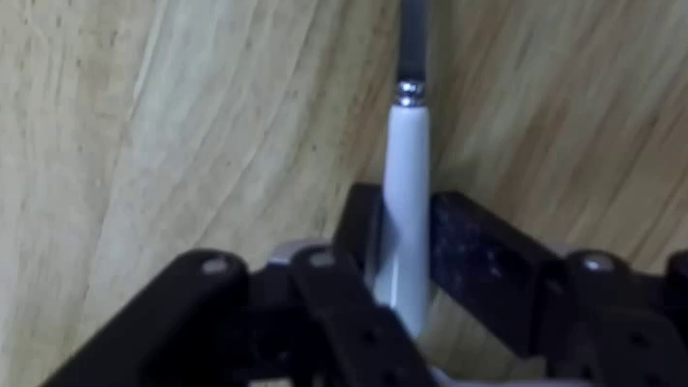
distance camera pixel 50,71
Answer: 6.2 inches
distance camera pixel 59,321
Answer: 7.5 inches
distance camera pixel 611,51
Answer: 6.1 inches
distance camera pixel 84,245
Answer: 7.0 inches
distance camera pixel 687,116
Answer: 6.4 inches
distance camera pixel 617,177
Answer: 6.6 inches
